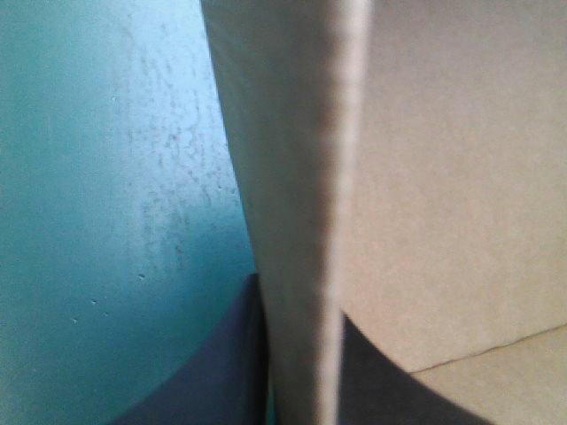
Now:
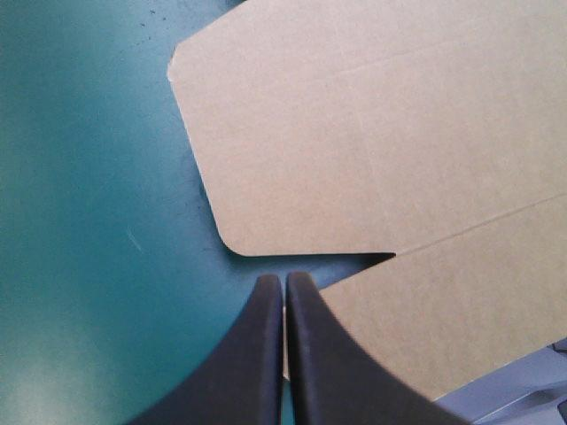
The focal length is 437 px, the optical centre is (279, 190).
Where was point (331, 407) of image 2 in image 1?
on the gripper
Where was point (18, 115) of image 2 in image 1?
out of view
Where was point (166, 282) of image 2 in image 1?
out of view
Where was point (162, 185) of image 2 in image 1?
out of view
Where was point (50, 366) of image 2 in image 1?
out of view
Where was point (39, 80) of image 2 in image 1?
out of view
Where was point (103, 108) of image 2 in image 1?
out of view
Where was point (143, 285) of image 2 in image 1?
out of view
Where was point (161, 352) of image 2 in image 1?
out of view
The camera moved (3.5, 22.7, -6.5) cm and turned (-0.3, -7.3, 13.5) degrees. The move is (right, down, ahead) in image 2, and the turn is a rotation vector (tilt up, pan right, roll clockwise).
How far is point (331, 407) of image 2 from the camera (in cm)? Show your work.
In image 1: it moves with the camera, so can't triangulate
Depth: about 6.1 cm
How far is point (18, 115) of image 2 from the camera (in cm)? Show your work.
In image 1: out of view, so can't triangulate
Depth: about 31.3 cm
